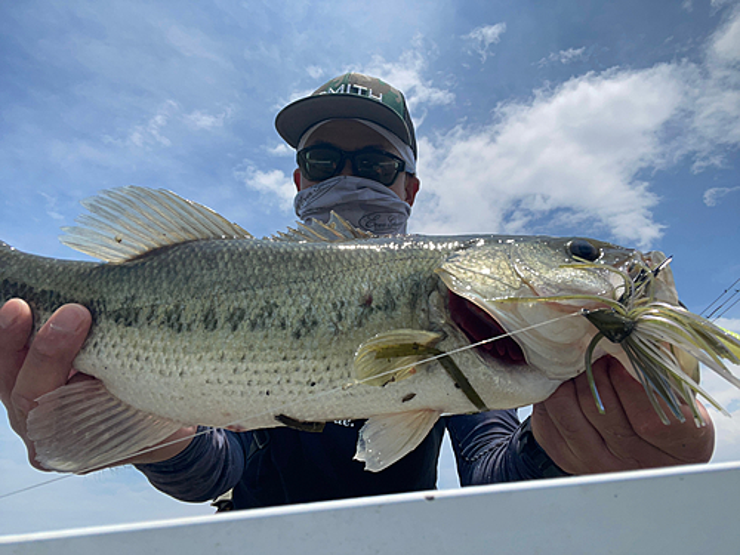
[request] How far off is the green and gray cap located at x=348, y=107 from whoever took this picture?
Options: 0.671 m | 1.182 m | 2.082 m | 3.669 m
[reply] 0.671 m
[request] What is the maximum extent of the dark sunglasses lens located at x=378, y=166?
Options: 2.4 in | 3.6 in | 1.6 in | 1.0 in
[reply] 2.4 in
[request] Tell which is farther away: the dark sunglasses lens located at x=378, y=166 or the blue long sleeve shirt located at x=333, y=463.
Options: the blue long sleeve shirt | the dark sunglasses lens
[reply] the dark sunglasses lens
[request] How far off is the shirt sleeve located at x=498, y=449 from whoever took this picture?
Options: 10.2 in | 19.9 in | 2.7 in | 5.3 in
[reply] 19.9 in
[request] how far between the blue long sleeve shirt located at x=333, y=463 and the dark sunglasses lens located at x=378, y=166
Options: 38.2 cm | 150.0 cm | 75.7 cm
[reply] 38.2 cm
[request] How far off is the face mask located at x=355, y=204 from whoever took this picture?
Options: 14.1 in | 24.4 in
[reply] 24.4 in
